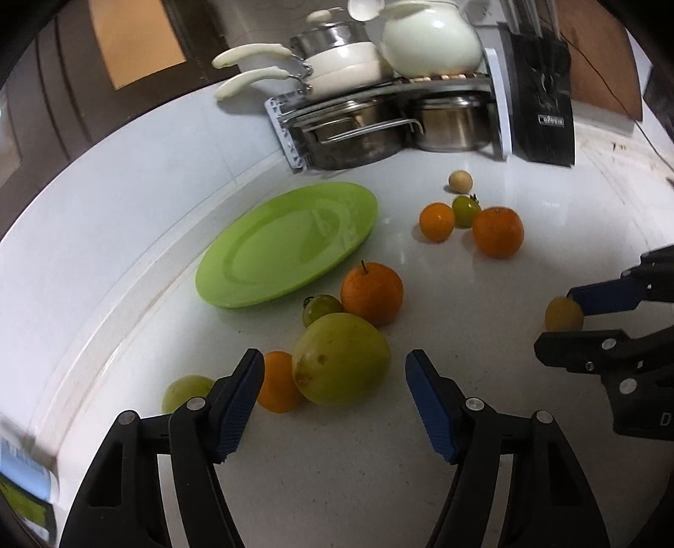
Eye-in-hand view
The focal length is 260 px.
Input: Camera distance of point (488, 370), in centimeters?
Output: 12.1 cm
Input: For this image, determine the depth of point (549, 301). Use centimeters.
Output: 13.1 cm
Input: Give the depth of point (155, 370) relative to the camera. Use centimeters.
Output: 21.2 cm
